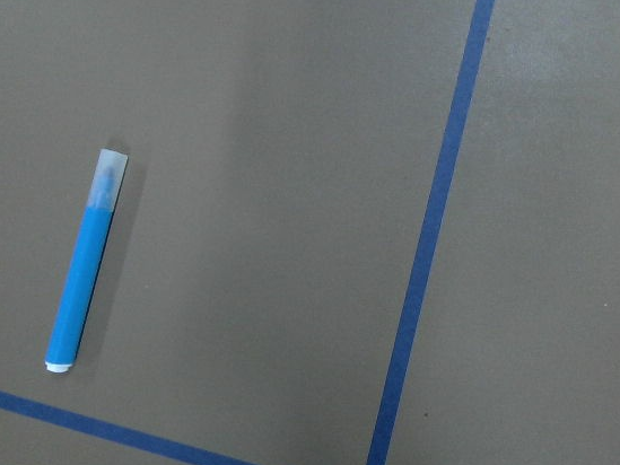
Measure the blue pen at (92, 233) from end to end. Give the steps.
True size ≈ 13.2 cm
Edges: (56, 371), (114, 152)
Size in the image = √((114 − 56)² + (371 − 152)²) = 227 px
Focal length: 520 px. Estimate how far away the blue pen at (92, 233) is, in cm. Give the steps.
Depth = focal length × true size / size in the image = 520 × 13.2 / 227 = 30.2 cm
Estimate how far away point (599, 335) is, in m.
0.283
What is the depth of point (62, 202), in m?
0.318
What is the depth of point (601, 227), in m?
0.286
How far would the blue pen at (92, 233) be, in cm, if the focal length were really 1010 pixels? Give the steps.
Depth = focal length × true size / size in the image = 1010 × 13.2 / 227 = 58.7 cm
